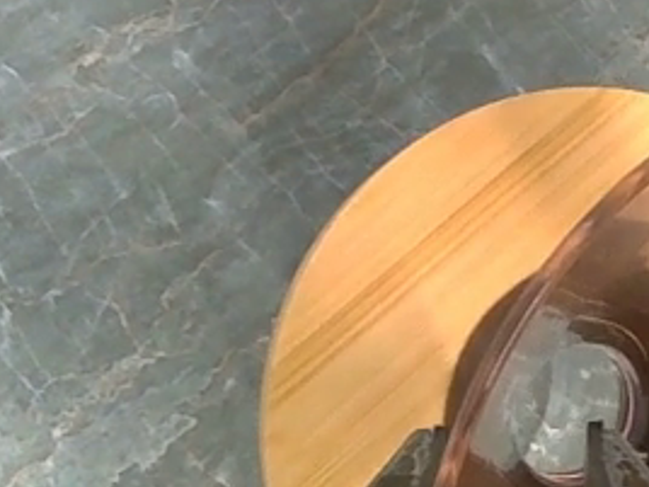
What's the depth to the round wooden collar @ (383, 289) in metres?
0.175 m
What's the depth to the point at (139, 408) in metres?
0.310 m
What's the depth to the point at (466, 136) in metres?
0.179 m
What's the depth to the point at (635, 156) in metres?
0.181 m
What's the depth to the point at (323, 282) in metres?
0.175 m
What's the depth to the point at (255, 393) in metres?
0.315 m
depth check: the point at (517, 105) beyond the point at (504, 39)?
No
